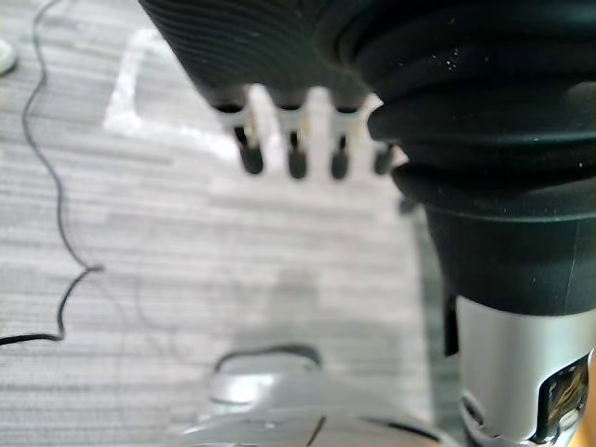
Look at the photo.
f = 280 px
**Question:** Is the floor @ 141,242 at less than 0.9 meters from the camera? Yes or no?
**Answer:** Yes.

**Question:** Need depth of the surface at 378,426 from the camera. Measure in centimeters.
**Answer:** 19.0 centimeters.

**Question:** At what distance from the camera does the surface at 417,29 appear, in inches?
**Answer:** 2.1 inches.

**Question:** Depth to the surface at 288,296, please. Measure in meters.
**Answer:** 0.584 meters.

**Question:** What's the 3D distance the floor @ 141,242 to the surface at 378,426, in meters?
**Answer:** 0.529 meters.

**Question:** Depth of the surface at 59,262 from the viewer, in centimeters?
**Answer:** 50.1 centimeters.

